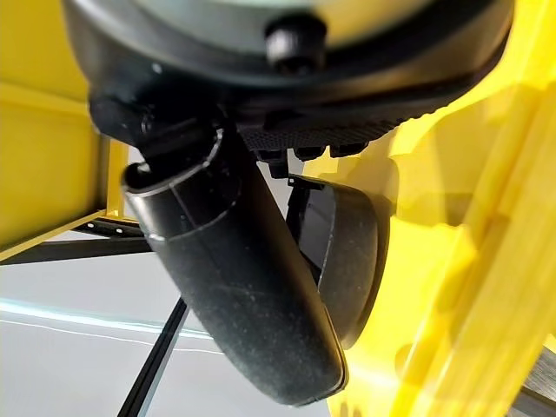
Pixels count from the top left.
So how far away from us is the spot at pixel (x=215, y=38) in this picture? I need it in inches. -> 1.8 in
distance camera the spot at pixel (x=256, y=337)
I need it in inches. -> 2.7 in
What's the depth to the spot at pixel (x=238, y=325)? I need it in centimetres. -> 6.8 cm
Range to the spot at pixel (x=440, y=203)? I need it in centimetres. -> 13.8 cm
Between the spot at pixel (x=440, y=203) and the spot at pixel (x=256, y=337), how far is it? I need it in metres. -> 0.121 m
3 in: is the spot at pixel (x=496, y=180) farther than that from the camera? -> yes
